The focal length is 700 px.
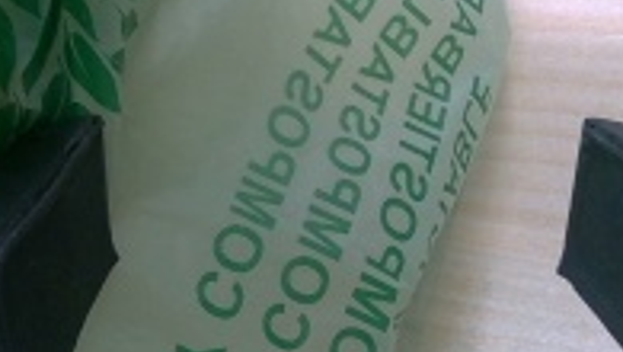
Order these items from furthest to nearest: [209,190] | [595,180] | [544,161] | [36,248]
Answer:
[544,161]
[209,190]
[595,180]
[36,248]

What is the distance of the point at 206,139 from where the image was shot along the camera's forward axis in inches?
4.80

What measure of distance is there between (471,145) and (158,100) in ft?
0.293

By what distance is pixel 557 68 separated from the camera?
0.181 meters

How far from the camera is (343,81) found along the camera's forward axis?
0.138 metres

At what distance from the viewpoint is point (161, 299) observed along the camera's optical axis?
0.105 m

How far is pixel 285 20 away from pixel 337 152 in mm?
31

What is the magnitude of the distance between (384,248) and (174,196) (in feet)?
0.156

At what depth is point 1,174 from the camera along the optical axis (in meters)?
0.076

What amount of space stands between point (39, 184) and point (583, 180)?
0.072 metres

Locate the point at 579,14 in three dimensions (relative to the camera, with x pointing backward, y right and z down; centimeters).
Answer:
(-18.8, 7.2, -4.4)

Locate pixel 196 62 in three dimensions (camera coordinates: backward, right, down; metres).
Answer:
(-0.100, -0.017, -0.017)

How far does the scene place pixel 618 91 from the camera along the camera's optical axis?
6.80 inches

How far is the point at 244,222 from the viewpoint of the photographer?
126 millimetres

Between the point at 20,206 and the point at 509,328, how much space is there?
4.43 inches

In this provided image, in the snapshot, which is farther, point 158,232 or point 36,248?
point 158,232

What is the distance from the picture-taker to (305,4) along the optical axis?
126mm

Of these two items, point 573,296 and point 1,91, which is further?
point 573,296

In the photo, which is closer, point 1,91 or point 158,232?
point 1,91

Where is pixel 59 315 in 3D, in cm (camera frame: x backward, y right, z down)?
(-7.7, -2.8, 1.5)

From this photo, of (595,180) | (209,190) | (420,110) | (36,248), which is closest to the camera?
(36,248)

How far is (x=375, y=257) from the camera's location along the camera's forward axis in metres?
0.140
